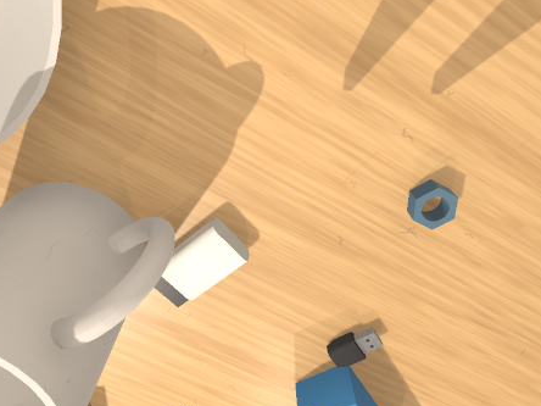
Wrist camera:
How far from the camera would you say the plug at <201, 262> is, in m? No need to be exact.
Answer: 0.21 metres
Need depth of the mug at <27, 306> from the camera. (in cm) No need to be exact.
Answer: 13 centimetres
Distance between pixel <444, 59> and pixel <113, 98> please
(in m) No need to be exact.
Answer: 0.14 metres
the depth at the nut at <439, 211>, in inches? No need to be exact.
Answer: 8 inches
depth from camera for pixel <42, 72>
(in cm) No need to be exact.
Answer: 16 centimetres
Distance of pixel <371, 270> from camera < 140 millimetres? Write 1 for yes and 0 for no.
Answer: 0
